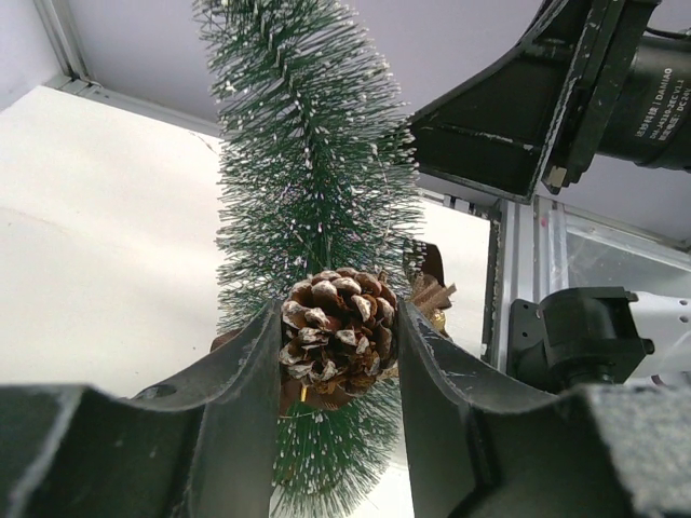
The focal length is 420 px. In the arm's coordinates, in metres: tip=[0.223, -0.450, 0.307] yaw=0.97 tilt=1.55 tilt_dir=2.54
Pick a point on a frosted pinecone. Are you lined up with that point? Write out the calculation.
Frosted pinecone: pixel (337, 335)
Spot straight below the gripper: (343, 312)
Gap right in the image ≈ -0.004 m
Gap up in the image ≈ -0.017 m
Image right, in the arm's axes = (cos(yaw), sin(yaw)) = (cos(0.97), sin(0.97)) = (0.565, 0.825)
Image up, in the arm's axes = (-sin(yaw), cos(yaw)) = (-0.825, 0.565)
Move = gap right × image right + gap up × image up = -0.004 × (0.565, 0.825) + (-0.017) × (-0.825, 0.565) = (0.012, -0.013) m
New position = tip + move = (0.223, -0.450) + (0.012, -0.013) = (0.235, -0.463) m
Length of the move = √(0.012² + (-0.013)²) = 0.018 m
Lined up (within 0.02 m)? 0.018 < 0.02, so yes
